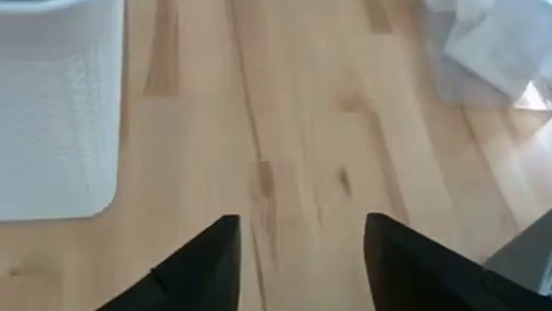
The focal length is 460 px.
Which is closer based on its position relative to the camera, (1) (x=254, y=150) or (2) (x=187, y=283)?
(2) (x=187, y=283)

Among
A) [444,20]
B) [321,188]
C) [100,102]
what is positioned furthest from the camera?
[444,20]

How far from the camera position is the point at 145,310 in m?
0.06

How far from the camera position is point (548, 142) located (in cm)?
45.2

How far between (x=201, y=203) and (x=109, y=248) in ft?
0.23

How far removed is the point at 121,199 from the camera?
331 mm

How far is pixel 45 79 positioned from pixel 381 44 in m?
0.37

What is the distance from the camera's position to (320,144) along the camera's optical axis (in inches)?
15.43

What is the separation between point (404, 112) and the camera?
43.0 cm

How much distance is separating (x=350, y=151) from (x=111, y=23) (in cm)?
26.4

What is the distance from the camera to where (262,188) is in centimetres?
36.1

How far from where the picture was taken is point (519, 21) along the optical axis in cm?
34.7

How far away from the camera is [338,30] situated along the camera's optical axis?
465 millimetres

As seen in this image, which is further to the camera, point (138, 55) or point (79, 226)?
point (138, 55)

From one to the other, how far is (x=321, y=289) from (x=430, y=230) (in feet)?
0.36

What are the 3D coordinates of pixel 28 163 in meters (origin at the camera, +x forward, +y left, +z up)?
(0.226, 0.124, -0.004)

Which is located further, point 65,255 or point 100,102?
point 65,255

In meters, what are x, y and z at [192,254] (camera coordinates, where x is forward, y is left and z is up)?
(0.081, 0.015, -0.018)

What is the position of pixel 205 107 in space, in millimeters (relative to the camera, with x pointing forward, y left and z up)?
(386, 60, 41)

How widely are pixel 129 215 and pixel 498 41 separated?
0.33m

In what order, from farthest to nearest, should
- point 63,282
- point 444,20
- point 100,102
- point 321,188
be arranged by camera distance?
1. point 444,20
2. point 321,188
3. point 63,282
4. point 100,102

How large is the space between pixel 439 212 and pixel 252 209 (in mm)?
160

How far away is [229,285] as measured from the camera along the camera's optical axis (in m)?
0.09
